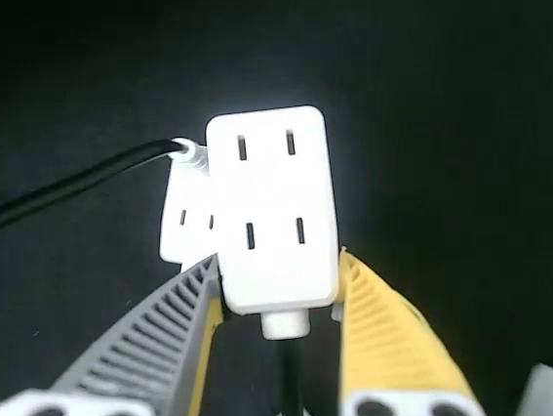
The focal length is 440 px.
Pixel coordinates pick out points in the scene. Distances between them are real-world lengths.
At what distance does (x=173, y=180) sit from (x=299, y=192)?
0.078 meters

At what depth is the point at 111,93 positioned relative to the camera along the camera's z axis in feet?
0.633

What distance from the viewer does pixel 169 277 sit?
0.624ft

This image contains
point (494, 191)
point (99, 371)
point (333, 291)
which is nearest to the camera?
point (99, 371)

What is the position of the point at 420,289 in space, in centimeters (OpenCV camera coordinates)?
(5.9, 3.3, 18.6)

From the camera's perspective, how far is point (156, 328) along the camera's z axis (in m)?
0.095

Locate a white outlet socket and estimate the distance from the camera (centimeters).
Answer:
(273,211), 11.4 centimeters

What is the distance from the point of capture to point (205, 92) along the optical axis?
0.628 feet

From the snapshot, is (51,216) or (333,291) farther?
(51,216)

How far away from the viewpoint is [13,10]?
0.197 metres

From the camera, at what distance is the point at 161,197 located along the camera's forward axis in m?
0.191

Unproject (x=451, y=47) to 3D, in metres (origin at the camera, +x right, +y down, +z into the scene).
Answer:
(0.073, -0.067, 0.187)

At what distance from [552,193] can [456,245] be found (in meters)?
0.044

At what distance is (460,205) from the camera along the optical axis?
0.186m

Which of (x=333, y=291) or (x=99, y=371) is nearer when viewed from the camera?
(x=99, y=371)

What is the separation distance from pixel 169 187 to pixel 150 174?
0.061 ft

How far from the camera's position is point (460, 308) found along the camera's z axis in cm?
18.5

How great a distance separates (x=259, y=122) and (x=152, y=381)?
67 millimetres
